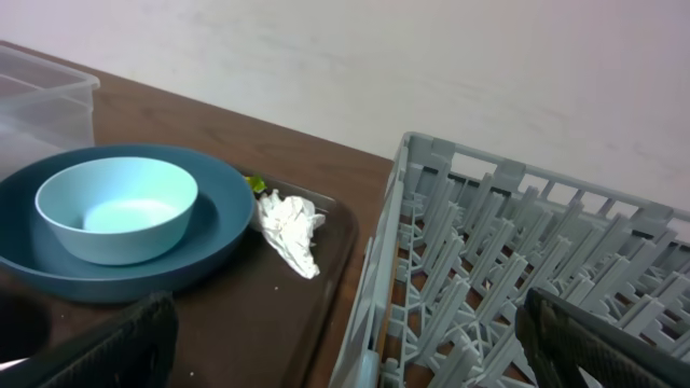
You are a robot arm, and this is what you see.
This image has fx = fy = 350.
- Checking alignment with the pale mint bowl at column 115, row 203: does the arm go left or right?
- left
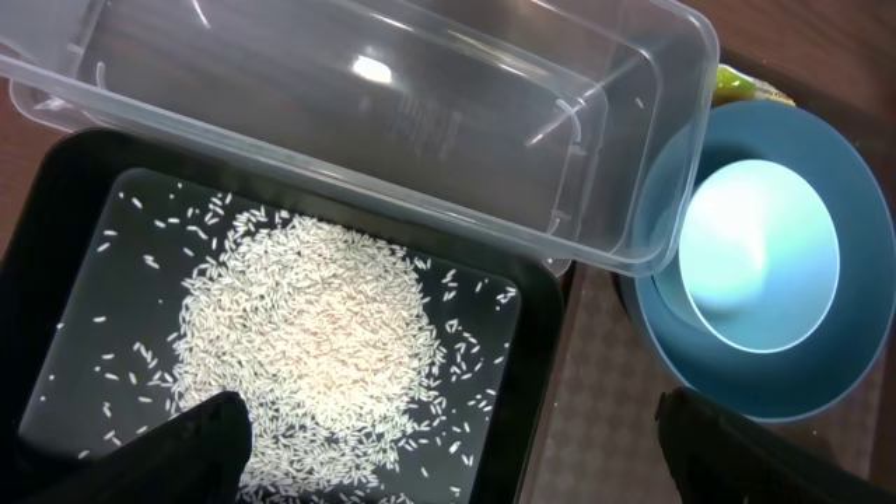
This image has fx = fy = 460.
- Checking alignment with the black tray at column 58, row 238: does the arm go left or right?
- left
